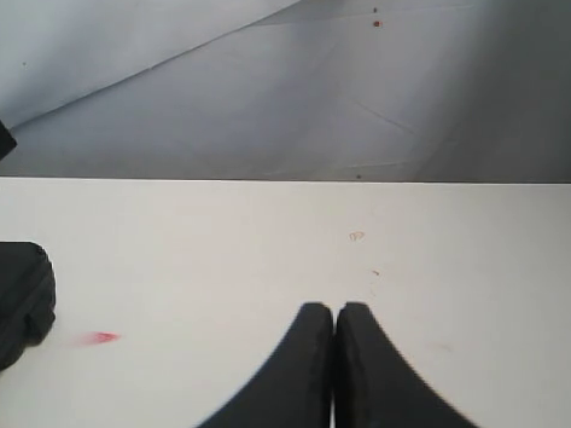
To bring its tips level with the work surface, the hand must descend 0.205 m.
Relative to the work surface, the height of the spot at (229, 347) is 0.000 m.
